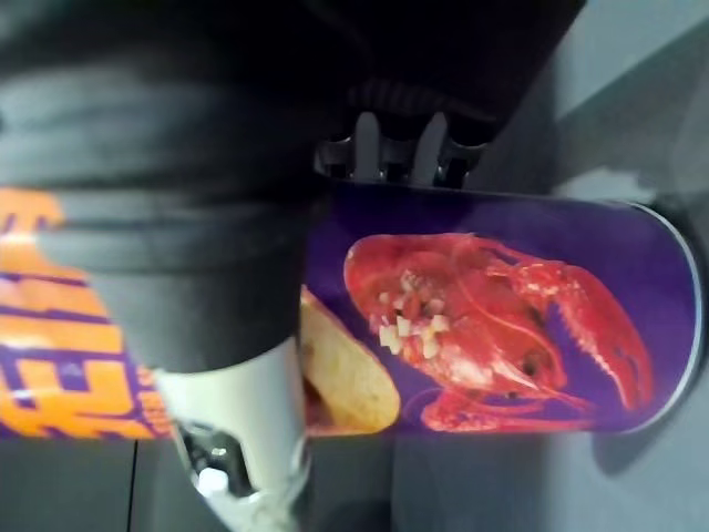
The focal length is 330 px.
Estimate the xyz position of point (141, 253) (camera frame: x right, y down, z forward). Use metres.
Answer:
(-0.030, -0.004, 0.049)

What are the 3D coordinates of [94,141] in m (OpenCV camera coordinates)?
(-0.031, -0.017, 0.042)

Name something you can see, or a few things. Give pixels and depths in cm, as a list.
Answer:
- purple cylindrical chips can [497, 309]: 8.6 cm

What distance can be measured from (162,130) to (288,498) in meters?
0.073

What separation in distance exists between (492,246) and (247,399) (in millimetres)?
71

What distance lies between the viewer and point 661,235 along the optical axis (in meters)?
0.102

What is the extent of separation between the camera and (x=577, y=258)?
3.62 inches

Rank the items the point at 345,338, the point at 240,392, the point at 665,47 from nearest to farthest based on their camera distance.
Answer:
1. the point at 240,392
2. the point at 345,338
3. the point at 665,47

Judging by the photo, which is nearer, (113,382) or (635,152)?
(113,382)

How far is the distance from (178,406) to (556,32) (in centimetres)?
10.0

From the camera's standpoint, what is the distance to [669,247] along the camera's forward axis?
0.329ft

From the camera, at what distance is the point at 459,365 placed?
8.4cm

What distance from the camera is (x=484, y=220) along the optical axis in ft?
0.301

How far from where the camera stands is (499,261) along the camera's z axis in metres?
0.089

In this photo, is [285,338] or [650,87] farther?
[650,87]

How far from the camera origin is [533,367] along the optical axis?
8.6cm

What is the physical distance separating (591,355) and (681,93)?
99mm

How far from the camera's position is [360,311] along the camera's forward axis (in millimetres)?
82
